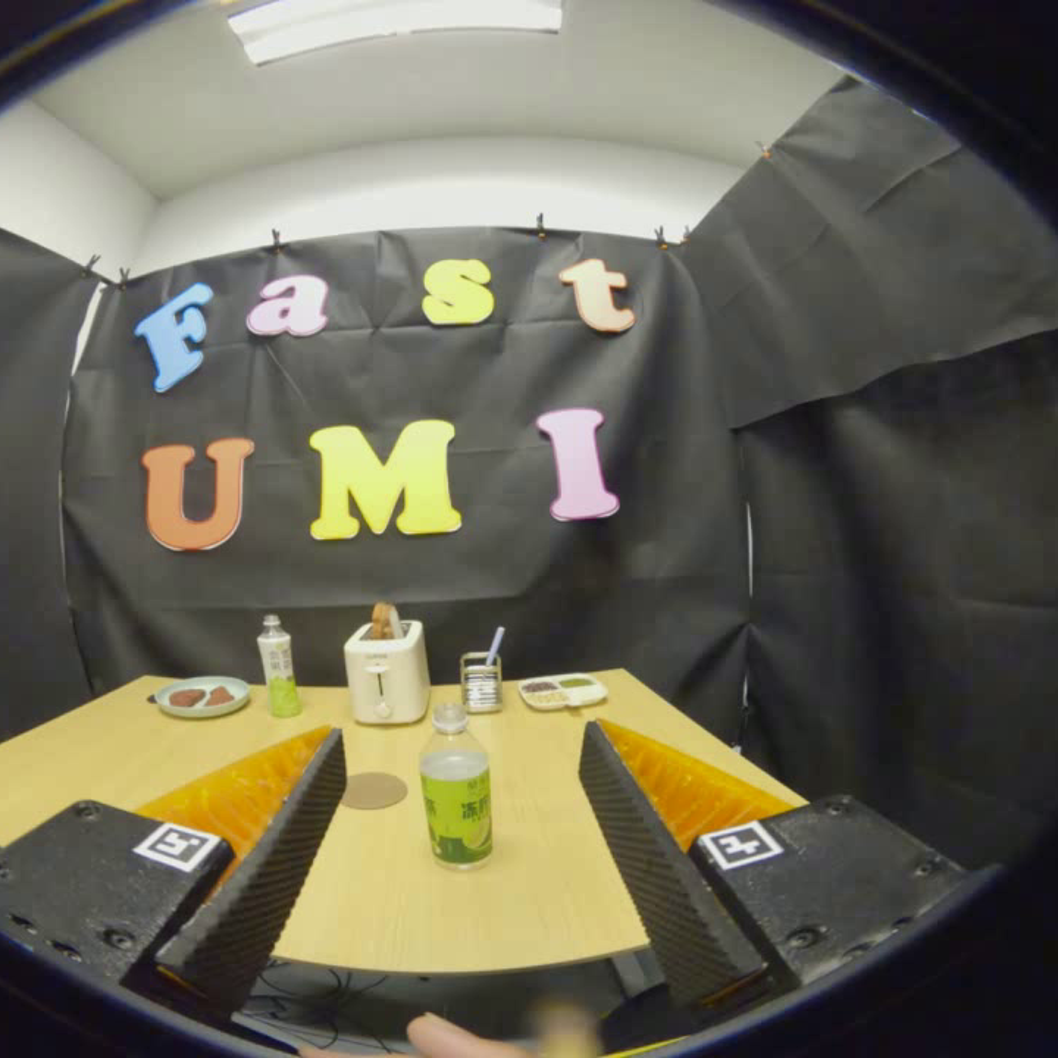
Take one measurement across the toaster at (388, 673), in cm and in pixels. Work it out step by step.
Physical size ~ 13.9 cm
Edges: (347, 677), (428, 670)
Size in the image = sqrt((428 - 347)**2 + (677 - 670)**2) = 81 px
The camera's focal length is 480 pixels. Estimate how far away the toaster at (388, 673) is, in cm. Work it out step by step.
Depth = focal length * physical size / size in the image = 480 * 13.9 / 81 = 82.4 cm
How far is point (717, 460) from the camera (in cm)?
104.6
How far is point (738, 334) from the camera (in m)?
0.954
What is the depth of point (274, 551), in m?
1.031
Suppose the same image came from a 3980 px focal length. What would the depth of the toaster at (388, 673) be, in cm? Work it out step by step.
Depth = focal length * physical size / size in the image = 3980 * 13.9 / 81 = 683.0 cm
